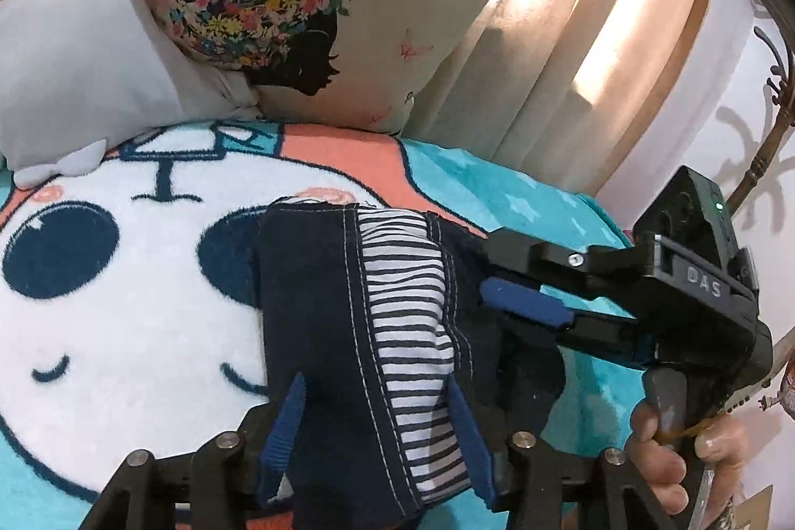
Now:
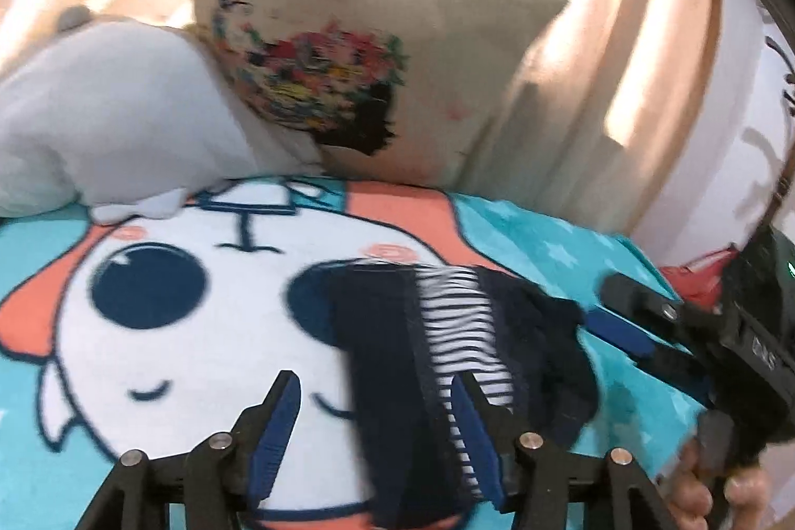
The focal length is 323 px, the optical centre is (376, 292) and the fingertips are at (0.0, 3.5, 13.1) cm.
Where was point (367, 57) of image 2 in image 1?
out of view
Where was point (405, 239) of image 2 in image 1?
[346, 184]
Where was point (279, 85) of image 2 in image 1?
[209, 21]
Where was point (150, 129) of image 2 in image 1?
[72, 78]
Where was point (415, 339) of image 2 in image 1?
[352, 295]
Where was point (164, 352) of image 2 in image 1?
[67, 323]
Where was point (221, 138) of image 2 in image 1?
[148, 83]
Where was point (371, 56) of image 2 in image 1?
out of view
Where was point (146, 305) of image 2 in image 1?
[54, 272]
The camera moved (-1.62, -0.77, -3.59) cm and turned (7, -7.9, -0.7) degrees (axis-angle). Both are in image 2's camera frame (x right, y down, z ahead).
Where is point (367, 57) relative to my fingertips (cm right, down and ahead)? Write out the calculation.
In image 1: out of view, so can't triangulate
Estimated depth ≈ 22.5 cm
Right of the camera ≈ -0.8 cm
Down from the camera ≈ -20.4 cm
Offset = (right, down, depth) - fingertips = (-0.8, -20.4, 22.5) - (0.0, 3.5, 13.1) = (-0.8, -23.9, 9.4) cm
Between the fingers? no
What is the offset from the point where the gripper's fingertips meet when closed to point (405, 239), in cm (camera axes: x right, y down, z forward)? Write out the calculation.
In image 1: (346, 184)
Lens distortion: too large to triangulate
Estimated depth ≈ 30.3 cm
Right of the camera = (x - centre x) × depth / focal length = (405 - 376) × 30.3 / 323 = 2.7 cm
Down from the camera = (y - centre y) × depth / focal length = (239 - 292) × 30.3 / 323 = -5.0 cm
Offset = (right, down, depth) - fingertips = (2.7, -5.0, 30.3) - (0.0, 3.5, 13.1) = (2.7, -8.5, 17.2) cm
Between the fingers? no
